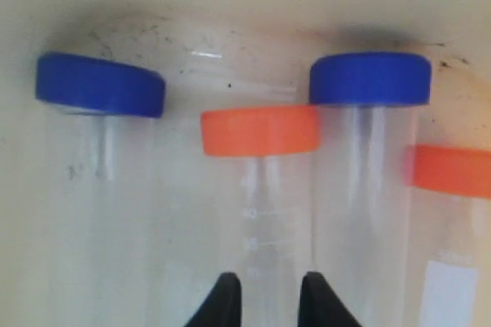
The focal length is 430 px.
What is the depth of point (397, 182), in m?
0.145
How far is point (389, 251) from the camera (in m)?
0.149
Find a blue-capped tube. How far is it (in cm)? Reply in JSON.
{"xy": [369, 78], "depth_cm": 11.1}
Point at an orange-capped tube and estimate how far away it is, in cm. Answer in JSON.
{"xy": [261, 132], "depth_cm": 11.6}
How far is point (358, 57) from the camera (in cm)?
11.1
